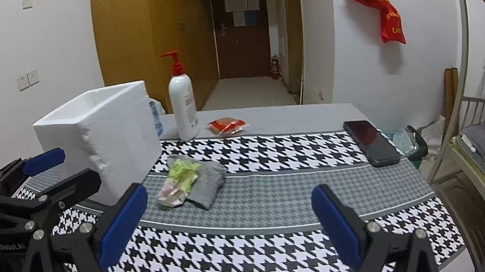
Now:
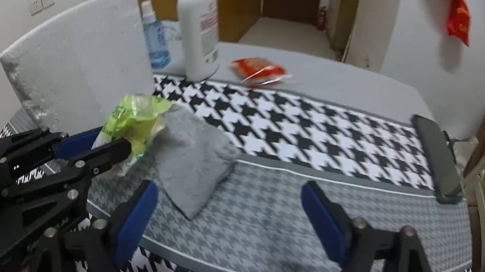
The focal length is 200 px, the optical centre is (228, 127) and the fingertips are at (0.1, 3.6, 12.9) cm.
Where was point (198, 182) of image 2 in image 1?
[207, 187]
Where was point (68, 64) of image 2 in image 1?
[116, 133]
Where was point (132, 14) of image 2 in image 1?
[144, 100]
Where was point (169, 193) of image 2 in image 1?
[192, 198]
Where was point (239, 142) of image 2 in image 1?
[224, 167]
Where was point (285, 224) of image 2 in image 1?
[262, 199]
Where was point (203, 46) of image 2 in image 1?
[188, 116]
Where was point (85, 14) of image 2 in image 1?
[121, 101]
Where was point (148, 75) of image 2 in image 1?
[157, 140]
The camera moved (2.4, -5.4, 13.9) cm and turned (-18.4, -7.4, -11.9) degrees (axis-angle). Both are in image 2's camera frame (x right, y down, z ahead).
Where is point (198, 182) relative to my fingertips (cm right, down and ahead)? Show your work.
Same point in image 1: (207, 187)
Lens distortion: small
Corrected for the turn = (207, 187) rotated by (18.4, 7.4, 11.9) degrees = (228, 119)
Parallax in y = 119 − 182 = -63 px
Pixels from centre = 119 − 127 = -8 px
Depth = (focal length × move down − pixels from centre × move ahead) ÷ parallax = (200 × (-5.4) − (-8) × 13.9) ÷ (-63) = (-1080 − (-111.2)) ÷ (-63) = -968.8 ÷ (-63) = 15.4 cm
Right of the camera ≈ -2.5 cm
Down from the camera ≈ 4.3 cm
Offset = (right, down, depth) − fingertips = (-2.5, 4.3, 15.4) − (0.1, 3.6, 12.9) = (-2.6, 0.7, 2.5) cm
Between the fingers? no
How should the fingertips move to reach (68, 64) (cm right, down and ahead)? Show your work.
Same point in image 1: (116, 133)
Lens distortion: too large to triangulate
Depth by eye ≈ 13.0 cm
Right of the camera ≈ -14.7 cm
Down from the camera ≈ -5.8 cm
Offset = (right, down, depth) − fingertips = (-14.7, -5.8, 13.0) − (0.1, 3.6, 12.9) = (-14.8, -9.4, 0.1) cm
Between the fingers? no
